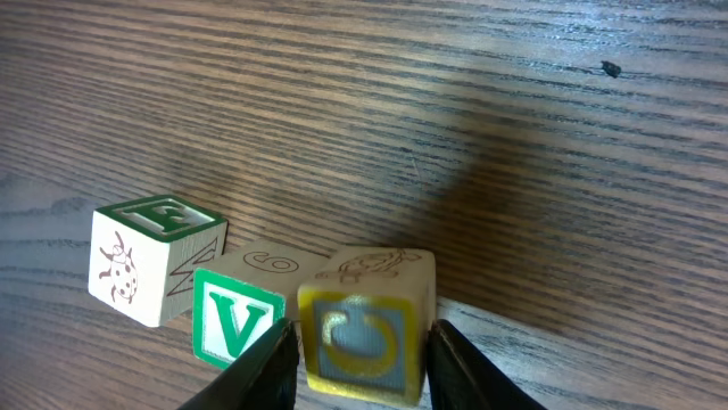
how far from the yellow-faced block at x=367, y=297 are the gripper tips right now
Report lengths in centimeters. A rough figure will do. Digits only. 2
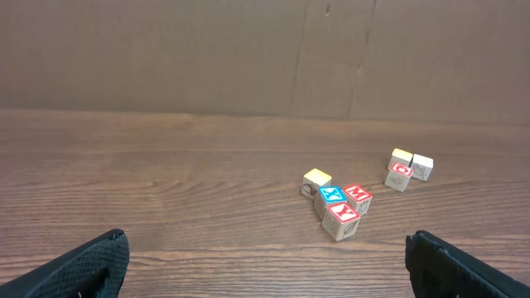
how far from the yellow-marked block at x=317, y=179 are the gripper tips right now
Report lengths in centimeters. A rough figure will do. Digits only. 29
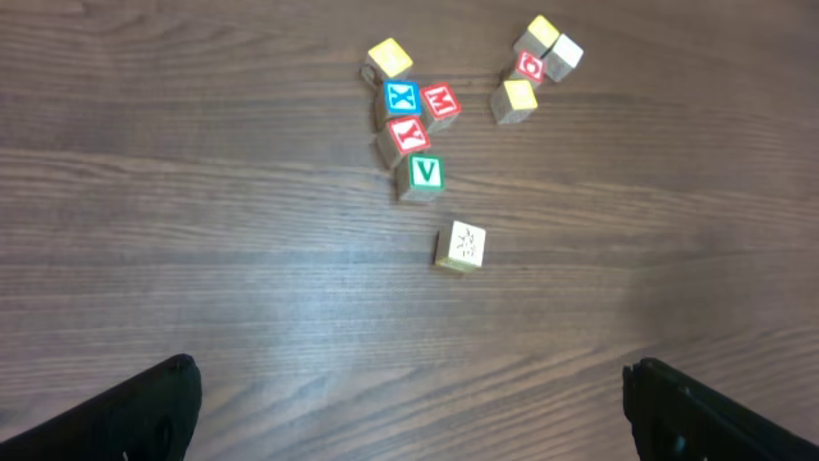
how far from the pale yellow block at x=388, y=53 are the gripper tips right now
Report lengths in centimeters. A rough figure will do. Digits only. 32
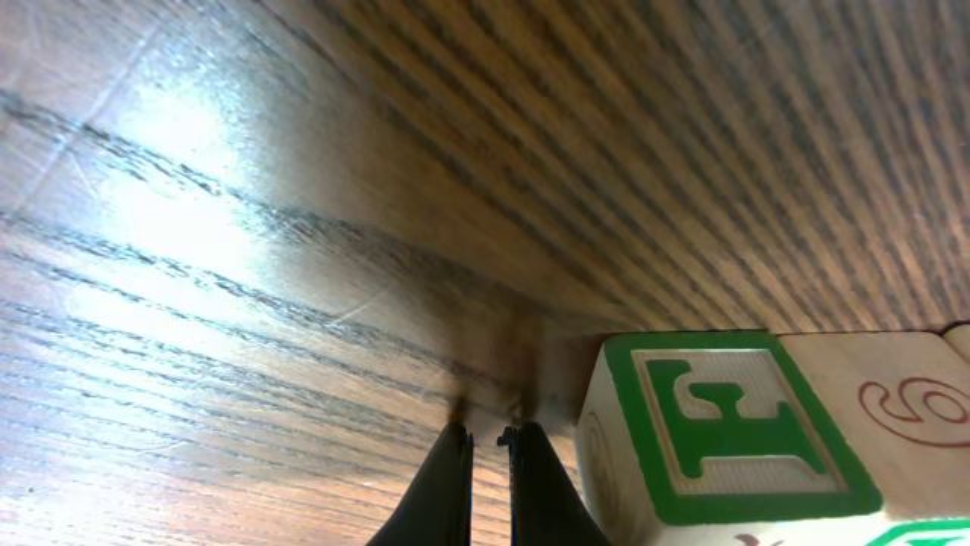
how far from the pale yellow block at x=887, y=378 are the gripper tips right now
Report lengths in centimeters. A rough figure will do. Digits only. 7
